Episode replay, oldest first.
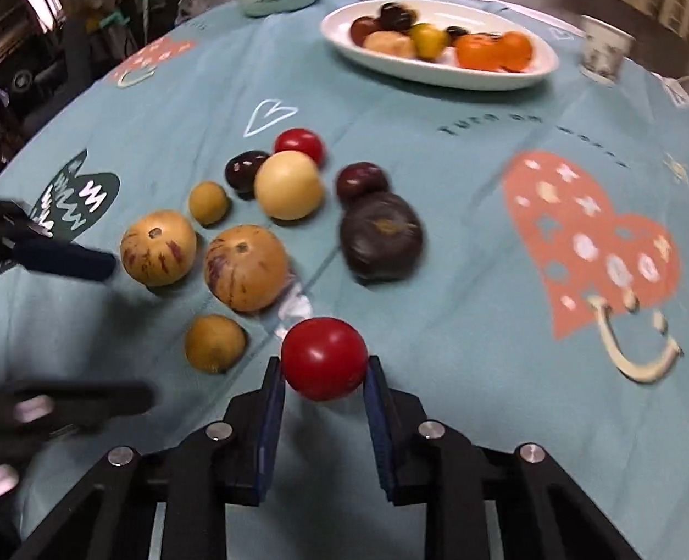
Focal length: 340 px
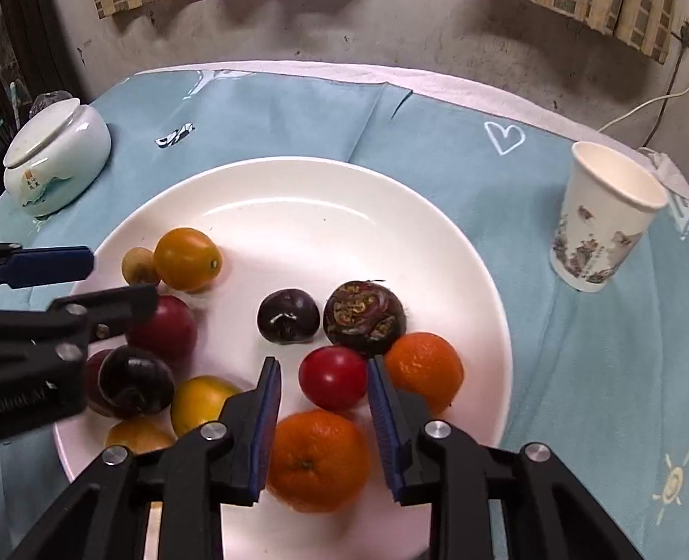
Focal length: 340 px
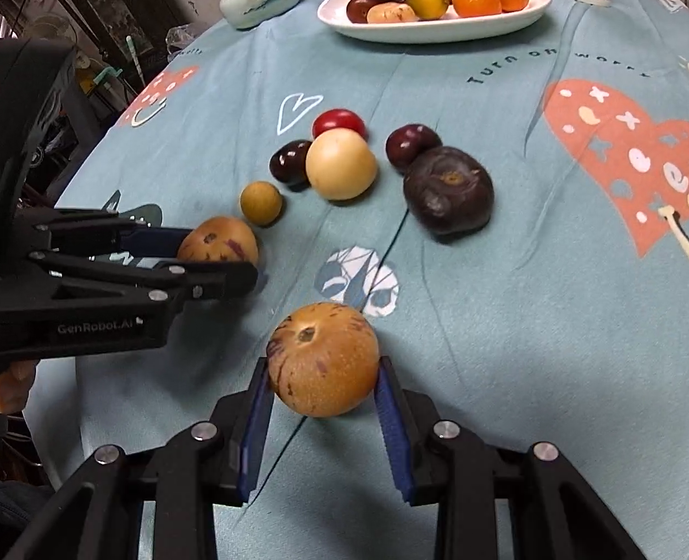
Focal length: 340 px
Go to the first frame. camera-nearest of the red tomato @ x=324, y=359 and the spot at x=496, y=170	The red tomato @ x=324, y=359
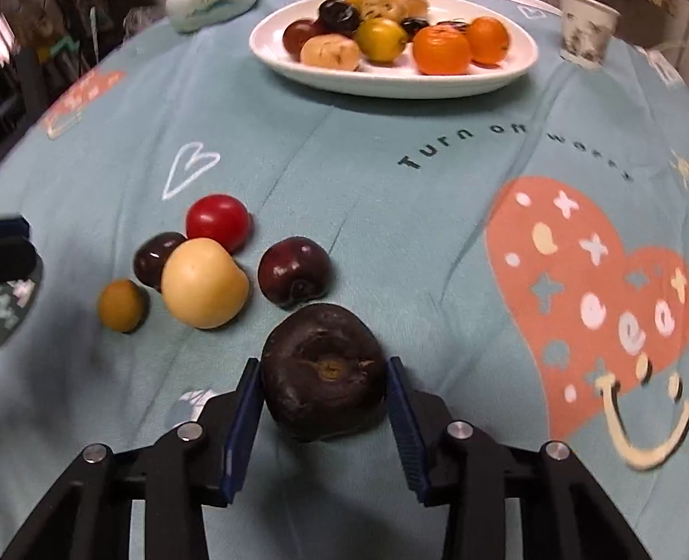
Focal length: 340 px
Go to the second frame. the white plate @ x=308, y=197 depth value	21.4 cm
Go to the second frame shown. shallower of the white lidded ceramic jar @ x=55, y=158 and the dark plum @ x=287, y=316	The dark plum
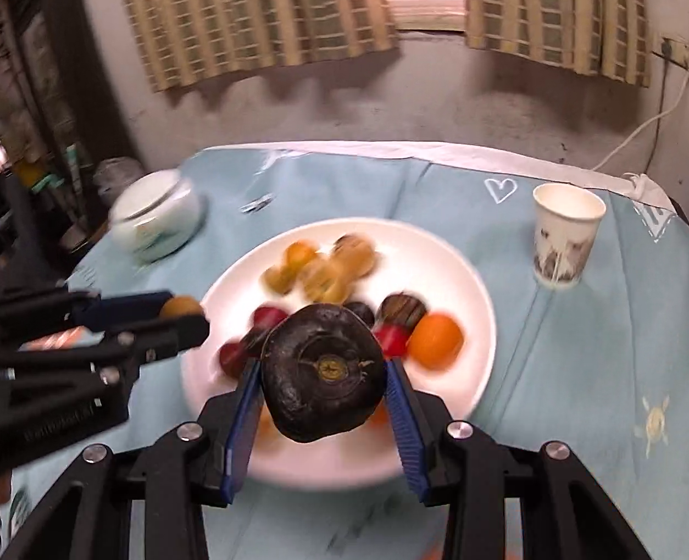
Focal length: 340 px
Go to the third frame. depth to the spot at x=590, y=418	10.0 cm
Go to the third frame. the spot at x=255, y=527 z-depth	11.8 cm
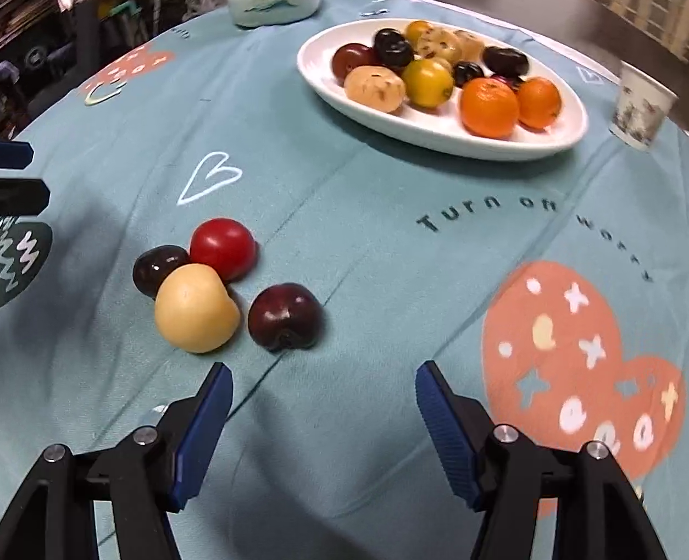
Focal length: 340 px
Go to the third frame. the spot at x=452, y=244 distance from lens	15.4 cm
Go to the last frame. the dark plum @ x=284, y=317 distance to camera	13.4 cm
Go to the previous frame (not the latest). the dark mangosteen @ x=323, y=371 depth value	10.8 cm
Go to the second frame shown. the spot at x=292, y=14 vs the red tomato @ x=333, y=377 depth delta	52.2 cm
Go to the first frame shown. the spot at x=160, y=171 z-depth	22.5 cm
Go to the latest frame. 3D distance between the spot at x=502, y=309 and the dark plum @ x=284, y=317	10.4 cm
